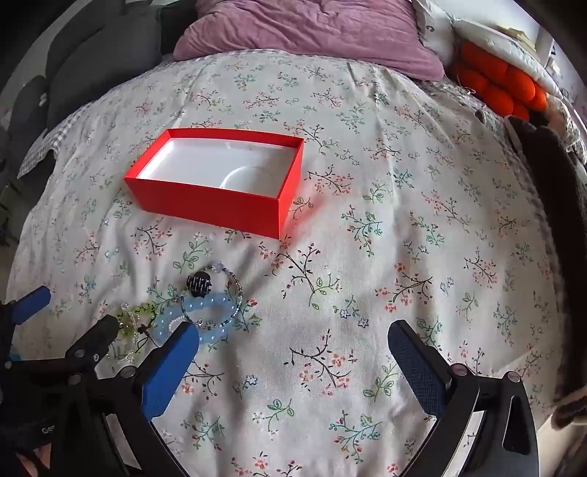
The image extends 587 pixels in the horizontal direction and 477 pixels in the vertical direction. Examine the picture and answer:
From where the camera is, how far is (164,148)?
0.719 feet

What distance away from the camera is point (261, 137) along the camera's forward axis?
0.213 m

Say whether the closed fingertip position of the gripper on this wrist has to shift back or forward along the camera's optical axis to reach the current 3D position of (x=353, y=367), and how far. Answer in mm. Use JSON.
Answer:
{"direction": "forward", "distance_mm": 34}

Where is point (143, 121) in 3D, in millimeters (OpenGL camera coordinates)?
(-293, 265, -305)

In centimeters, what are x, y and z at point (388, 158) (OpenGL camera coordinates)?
(12.9, 13.7, -27.1)

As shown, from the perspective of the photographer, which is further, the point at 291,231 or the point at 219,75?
the point at 219,75

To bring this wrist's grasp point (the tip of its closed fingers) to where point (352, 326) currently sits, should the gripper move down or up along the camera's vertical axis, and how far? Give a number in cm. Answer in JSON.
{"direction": "down", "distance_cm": 2.0}

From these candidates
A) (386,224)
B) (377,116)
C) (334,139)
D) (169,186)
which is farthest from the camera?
(377,116)

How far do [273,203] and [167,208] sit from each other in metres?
0.126

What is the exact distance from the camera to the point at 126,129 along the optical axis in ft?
0.977

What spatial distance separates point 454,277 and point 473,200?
0.146 metres

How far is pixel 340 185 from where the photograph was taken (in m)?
0.246

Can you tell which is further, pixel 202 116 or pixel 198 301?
pixel 202 116

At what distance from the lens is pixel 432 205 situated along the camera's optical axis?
0.240 metres

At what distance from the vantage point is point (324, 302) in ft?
0.625

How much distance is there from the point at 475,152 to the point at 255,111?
0.392 m

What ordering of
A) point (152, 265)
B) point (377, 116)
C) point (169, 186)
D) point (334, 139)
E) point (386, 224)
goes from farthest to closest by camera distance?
point (377, 116), point (334, 139), point (386, 224), point (152, 265), point (169, 186)

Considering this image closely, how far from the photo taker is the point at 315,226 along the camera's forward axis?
0.218m

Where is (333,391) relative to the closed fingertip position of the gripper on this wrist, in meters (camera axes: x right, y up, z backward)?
(0.030, -0.069, -0.027)

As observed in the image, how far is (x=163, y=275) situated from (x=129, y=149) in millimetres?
259

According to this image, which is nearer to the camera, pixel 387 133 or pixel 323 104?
pixel 387 133

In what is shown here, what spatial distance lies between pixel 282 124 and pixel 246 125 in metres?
0.053

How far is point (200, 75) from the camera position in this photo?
320mm

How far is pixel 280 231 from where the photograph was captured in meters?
0.211

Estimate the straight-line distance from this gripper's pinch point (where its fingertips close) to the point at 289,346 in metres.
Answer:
0.054

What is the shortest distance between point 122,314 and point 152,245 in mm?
80

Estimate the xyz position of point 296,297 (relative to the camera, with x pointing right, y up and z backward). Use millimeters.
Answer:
(2, -34, -191)
